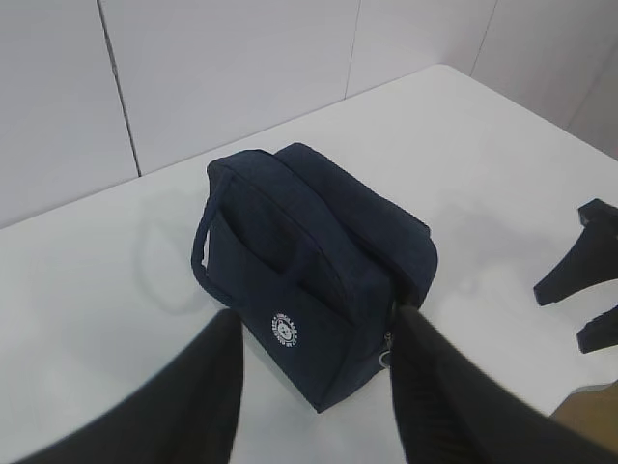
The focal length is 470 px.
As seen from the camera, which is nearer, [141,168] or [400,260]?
[400,260]

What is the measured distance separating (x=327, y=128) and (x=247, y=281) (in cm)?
43.2

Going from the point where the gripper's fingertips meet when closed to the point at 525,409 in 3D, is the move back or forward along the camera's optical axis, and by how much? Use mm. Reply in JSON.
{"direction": "back", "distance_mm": 47}

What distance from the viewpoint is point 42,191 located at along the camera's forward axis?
0.61 metres

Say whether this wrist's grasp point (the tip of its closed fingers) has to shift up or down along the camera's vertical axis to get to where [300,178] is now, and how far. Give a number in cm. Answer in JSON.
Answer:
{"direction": "up", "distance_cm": 6.6}

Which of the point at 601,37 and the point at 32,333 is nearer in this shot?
the point at 32,333

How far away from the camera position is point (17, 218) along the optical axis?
0.61 metres

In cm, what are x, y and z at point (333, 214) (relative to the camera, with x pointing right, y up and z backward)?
(2.1, 0.2, -40.7)

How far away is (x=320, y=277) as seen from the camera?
0.38m

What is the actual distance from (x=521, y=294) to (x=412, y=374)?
0.57 metres

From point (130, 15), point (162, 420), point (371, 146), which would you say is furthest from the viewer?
point (371, 146)

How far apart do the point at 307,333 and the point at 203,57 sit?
40.4cm

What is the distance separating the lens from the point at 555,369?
54.0cm

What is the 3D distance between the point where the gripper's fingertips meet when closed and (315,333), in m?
0.30

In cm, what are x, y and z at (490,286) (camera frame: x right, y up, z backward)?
(23.2, -9.0, -61.3)

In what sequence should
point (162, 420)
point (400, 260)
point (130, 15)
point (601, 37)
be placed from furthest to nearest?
point (601, 37) → point (130, 15) → point (400, 260) → point (162, 420)

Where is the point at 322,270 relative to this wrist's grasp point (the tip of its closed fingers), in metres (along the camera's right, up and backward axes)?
(0.008, -0.011, -0.259)

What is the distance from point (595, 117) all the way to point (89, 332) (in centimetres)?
163.9

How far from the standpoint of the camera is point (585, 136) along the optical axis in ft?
5.36

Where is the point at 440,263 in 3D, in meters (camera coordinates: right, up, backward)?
(0.175, -0.063, -0.633)

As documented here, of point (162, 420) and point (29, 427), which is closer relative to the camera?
point (162, 420)

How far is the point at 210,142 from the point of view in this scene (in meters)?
0.74

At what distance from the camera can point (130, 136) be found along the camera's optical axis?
2.099ft

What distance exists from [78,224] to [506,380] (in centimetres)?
55.1

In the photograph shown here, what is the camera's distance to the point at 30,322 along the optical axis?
52.0cm

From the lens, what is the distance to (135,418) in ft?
0.24

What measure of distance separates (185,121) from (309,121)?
0.23 meters
